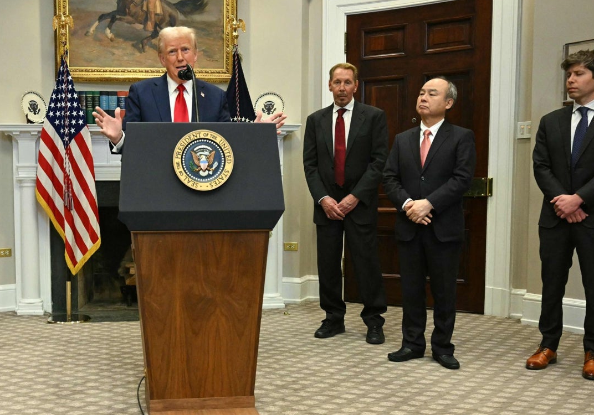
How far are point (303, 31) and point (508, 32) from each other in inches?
65.0

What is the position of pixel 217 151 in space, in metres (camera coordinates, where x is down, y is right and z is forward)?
(-0.20, -0.29, 2.51)

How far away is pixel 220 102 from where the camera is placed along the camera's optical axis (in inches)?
122

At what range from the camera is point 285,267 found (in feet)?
19.1

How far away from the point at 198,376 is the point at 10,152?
11.7 feet

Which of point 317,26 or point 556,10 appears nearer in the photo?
point 556,10

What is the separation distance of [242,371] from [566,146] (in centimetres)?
211

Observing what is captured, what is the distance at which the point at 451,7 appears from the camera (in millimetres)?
5350

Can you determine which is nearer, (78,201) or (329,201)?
(329,201)

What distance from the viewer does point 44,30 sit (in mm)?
5481

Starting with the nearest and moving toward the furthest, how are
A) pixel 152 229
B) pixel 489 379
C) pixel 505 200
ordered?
pixel 152 229 → pixel 489 379 → pixel 505 200

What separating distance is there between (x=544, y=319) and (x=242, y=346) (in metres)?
1.89

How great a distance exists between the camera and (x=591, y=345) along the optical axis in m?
3.56

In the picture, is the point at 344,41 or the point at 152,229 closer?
the point at 152,229

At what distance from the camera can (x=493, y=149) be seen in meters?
5.19

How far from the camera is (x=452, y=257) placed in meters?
3.71

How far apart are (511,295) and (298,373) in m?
2.28

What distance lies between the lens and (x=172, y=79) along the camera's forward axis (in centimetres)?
307

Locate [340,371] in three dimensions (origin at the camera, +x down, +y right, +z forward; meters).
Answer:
(0.86, 0.23, 3.61)

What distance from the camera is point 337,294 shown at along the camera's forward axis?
4.47m

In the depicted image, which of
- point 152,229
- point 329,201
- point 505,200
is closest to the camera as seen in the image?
point 152,229

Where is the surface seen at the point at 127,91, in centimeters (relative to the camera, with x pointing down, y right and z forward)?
(-95, -138, 561)

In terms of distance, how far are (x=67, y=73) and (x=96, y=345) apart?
2089mm
